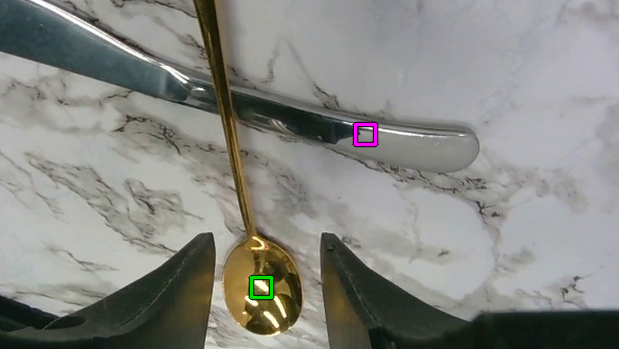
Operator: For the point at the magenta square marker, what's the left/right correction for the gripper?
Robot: Should be 36 mm to the right.
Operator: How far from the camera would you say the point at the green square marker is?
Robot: Looks like 191 mm.
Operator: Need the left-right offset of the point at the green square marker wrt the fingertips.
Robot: 4 mm to the left, roughly.
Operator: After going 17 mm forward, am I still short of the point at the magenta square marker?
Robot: yes
